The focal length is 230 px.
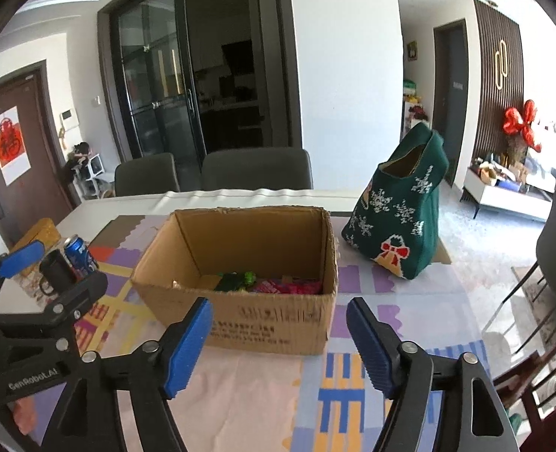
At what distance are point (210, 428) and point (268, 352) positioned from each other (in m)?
0.14

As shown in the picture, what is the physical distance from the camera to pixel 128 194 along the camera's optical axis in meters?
0.90

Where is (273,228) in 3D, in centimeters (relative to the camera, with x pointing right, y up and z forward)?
(-0.6, -0.4, 33.3)

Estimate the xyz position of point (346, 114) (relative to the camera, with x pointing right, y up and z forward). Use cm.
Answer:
(39.1, 64.7, 118.6)

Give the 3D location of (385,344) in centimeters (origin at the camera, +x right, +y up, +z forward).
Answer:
(4.2, -4.6, 7.5)

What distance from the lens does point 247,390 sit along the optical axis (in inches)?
9.70

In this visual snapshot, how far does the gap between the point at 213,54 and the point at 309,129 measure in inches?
104.43

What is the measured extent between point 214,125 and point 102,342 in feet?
11.48

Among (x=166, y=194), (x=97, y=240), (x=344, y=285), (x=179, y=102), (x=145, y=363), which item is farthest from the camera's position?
(x=179, y=102)

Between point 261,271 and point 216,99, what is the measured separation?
3491mm

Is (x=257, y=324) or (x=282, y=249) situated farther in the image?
(x=282, y=249)

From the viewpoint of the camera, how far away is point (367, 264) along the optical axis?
1.360 ft

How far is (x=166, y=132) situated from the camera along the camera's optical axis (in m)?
1.58

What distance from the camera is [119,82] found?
1302 mm

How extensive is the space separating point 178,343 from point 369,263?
0.40 m

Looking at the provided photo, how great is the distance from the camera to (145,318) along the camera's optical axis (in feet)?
1.14

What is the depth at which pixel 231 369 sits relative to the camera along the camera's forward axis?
0.27m

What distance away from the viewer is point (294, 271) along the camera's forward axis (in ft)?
1.25

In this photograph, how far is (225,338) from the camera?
27.1 centimetres

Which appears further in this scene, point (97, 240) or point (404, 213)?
point (97, 240)

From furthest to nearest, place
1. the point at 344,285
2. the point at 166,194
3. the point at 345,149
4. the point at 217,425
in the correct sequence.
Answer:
the point at 345,149, the point at 166,194, the point at 344,285, the point at 217,425

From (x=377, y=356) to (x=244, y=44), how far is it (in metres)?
3.64
